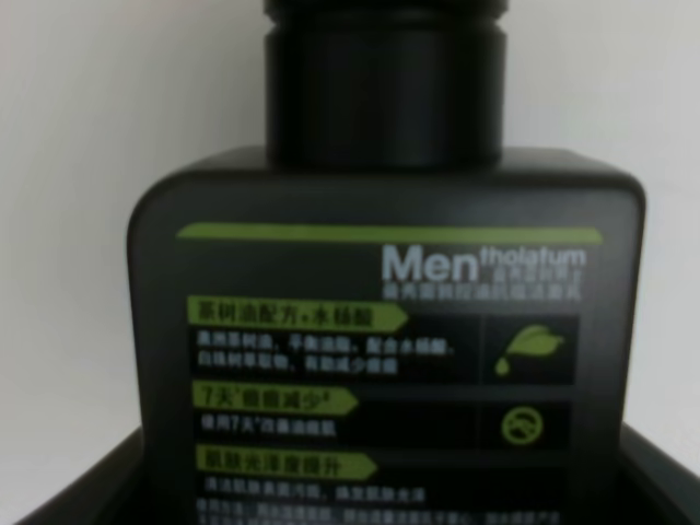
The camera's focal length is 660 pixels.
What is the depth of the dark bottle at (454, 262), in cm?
7.7
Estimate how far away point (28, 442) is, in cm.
16.7
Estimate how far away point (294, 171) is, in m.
0.077
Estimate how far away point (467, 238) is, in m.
0.075
